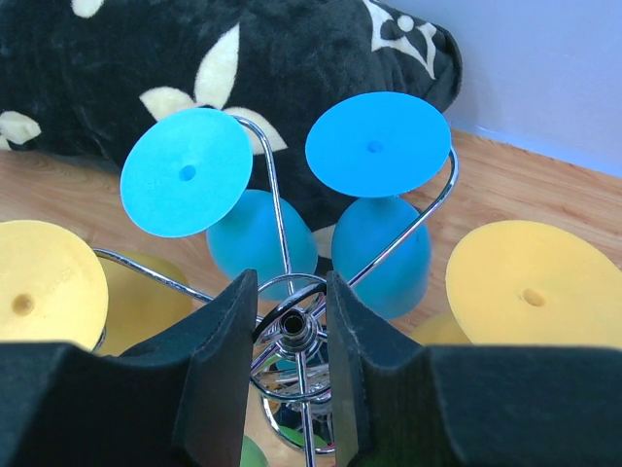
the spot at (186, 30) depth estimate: 388 mm
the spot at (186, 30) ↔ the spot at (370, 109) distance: 277 mm
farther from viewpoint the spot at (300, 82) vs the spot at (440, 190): the spot at (440, 190)
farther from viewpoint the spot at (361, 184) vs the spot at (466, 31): the spot at (466, 31)
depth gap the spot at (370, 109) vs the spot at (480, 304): 60 mm
